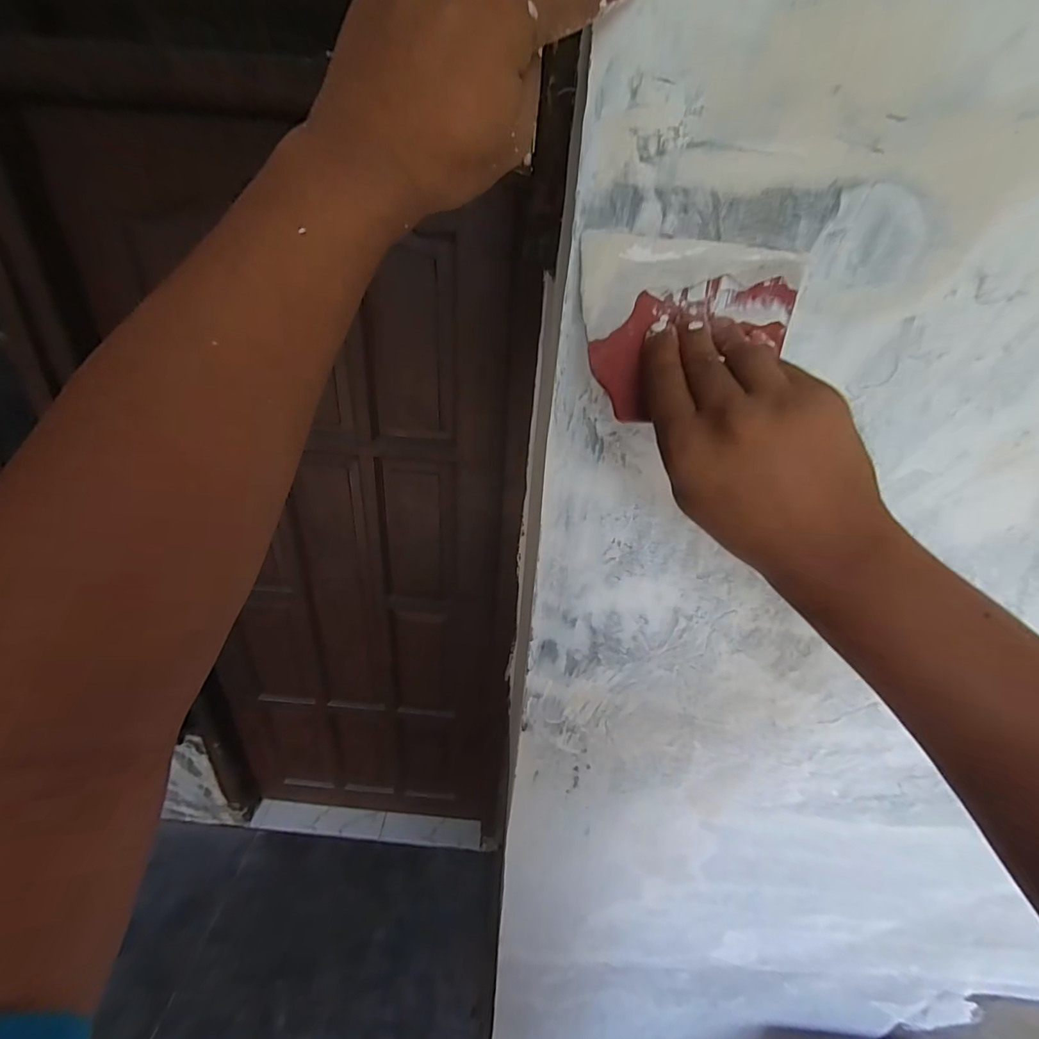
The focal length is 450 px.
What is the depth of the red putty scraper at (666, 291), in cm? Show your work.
Edges: (580, 301), (796, 301)
Physical size ≈ 12.1 cm
Size in the image = 796 - 580 = 216 px
Distance from the camera = focal length * physical size / size in the image = 450 * 12.1 / 216 = 25.2 cm
